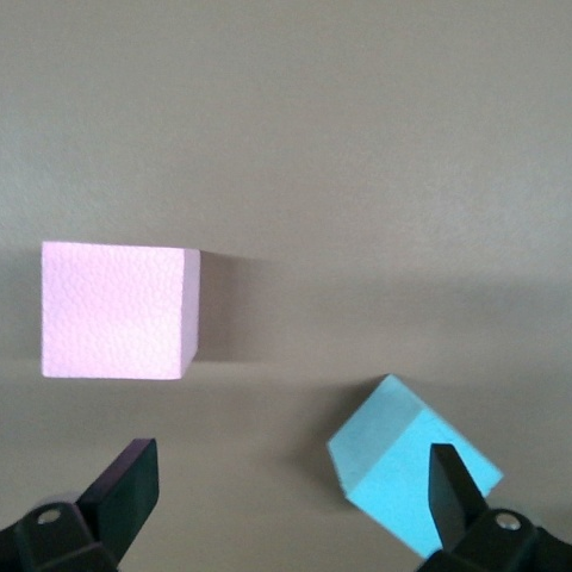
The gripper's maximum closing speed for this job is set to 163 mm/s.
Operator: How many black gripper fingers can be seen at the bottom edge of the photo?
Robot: Two gripper fingers can be seen.
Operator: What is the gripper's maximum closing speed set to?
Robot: 163 mm/s
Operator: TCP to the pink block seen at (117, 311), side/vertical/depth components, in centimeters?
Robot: 8 cm to the left, 5 cm up and 4 cm forward.
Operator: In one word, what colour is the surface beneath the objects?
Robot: Grey
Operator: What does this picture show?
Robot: A pink block and a light blue block rest on a plain grey surface, with the black fingers of a gripper at the bottom edge.
